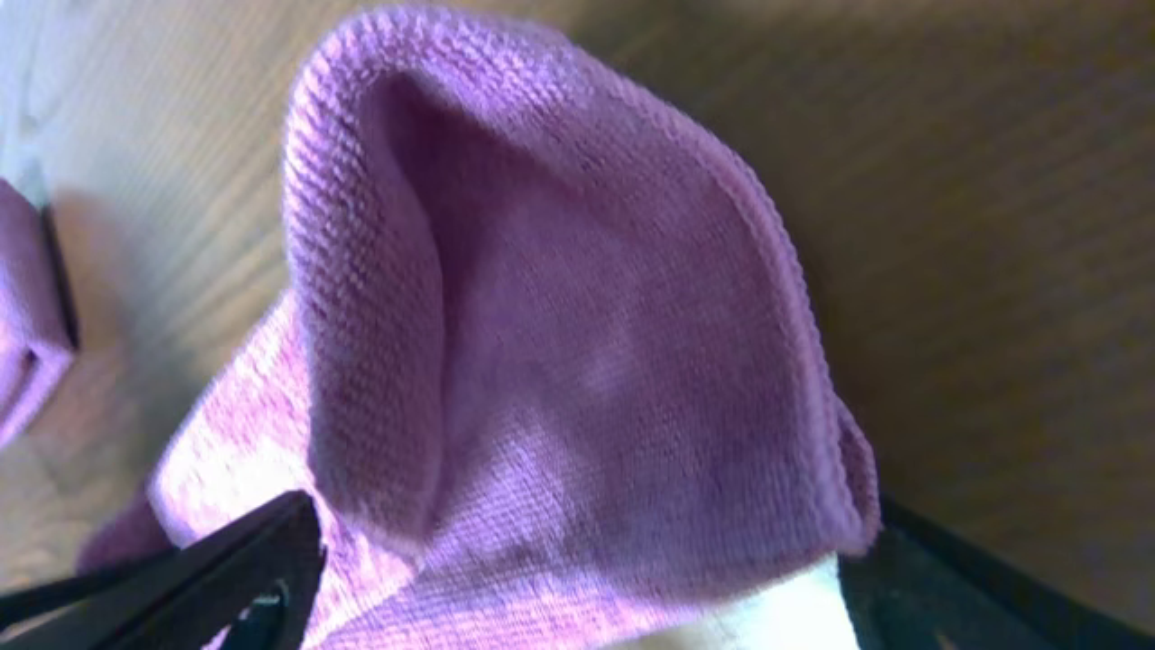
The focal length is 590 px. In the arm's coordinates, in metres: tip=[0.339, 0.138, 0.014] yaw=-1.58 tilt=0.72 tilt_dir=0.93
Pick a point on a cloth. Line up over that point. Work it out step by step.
Cloth: pixel (527, 380)
Where the gripper would land: (607, 517)
Error right in the image ≈ -0.017 m
Error up in the image ≈ 0.023 m
Image right, in the arm's axes = (cos(yaw), sin(yaw)) = (cos(-1.58), sin(-1.58)) = (-0.009, -1.000)
Image up, in the arm's axes = (-sin(yaw), cos(yaw)) = (1.000, -0.009)
Move = error right × image right + error up × image up = -0.017 × (-0.009, -1.000) + 0.023 × (1.000, -0.009) = (0.023, 0.017) m
Goal = tip + move = (0.339, 0.138) + (0.023, 0.017) = (0.362, 0.155) m
Length of the move = √(0.023² + 0.017²) = 0.029 m
Lined up to begin with (within 0.02 m)? 0.029 ≥ 0.02, so no
